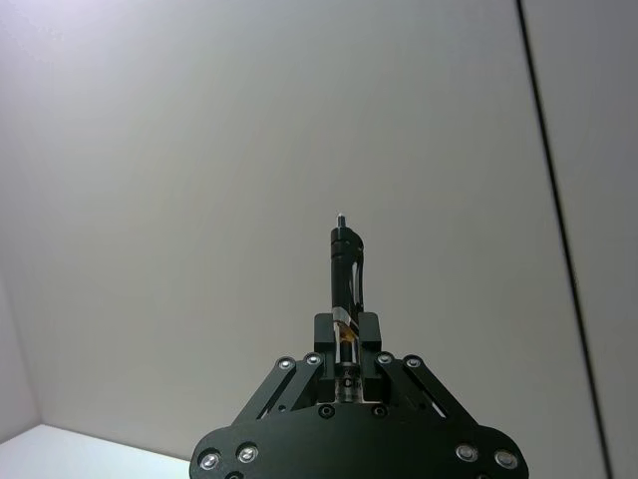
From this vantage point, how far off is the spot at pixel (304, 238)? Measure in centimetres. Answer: Approximately 38.7 cm.
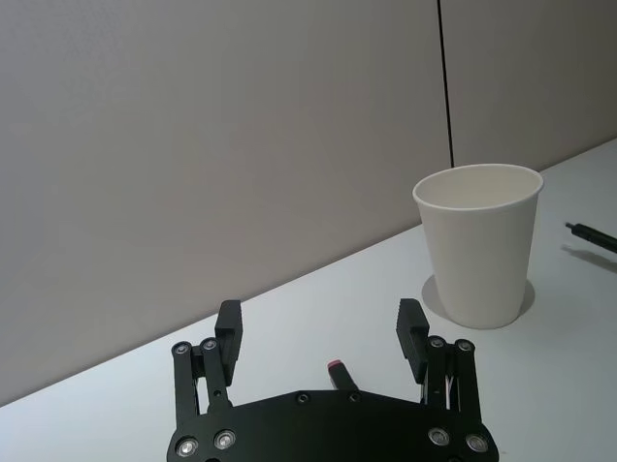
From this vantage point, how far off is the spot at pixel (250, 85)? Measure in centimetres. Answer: Approximately 36.0 cm.
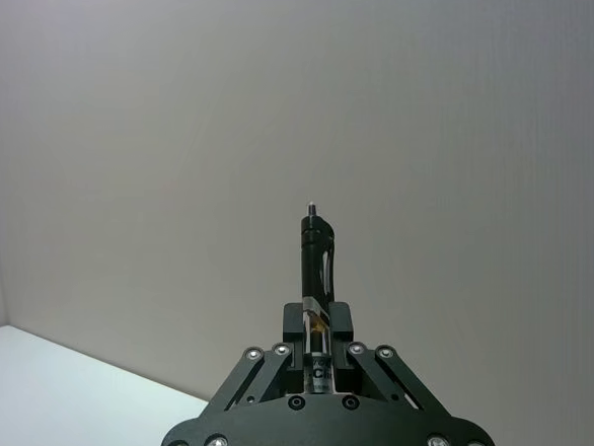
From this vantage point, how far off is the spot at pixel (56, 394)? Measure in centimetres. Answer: Approximately 47.6 cm.
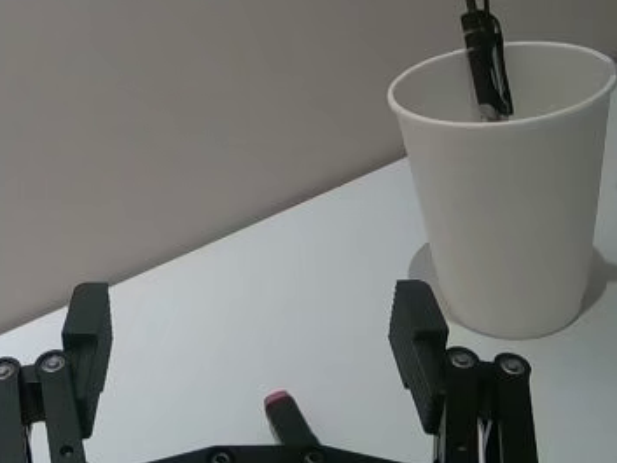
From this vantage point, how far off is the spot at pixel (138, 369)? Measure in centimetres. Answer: Approximately 35.1 cm.
